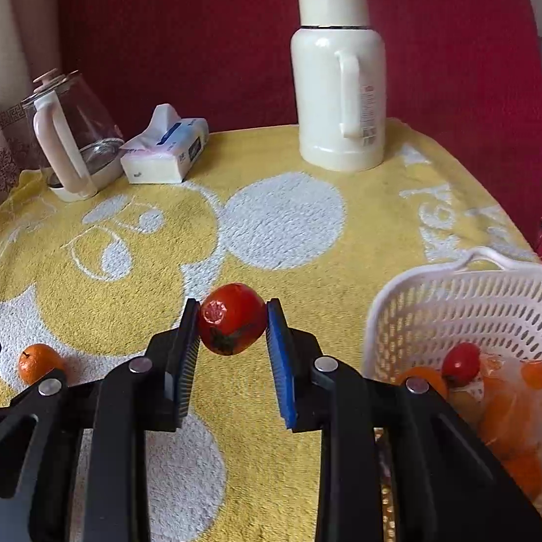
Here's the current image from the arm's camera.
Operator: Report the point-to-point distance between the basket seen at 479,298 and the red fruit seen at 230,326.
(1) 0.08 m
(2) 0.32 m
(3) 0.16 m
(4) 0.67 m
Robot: 3
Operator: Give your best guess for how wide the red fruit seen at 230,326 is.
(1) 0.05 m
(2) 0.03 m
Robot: 2
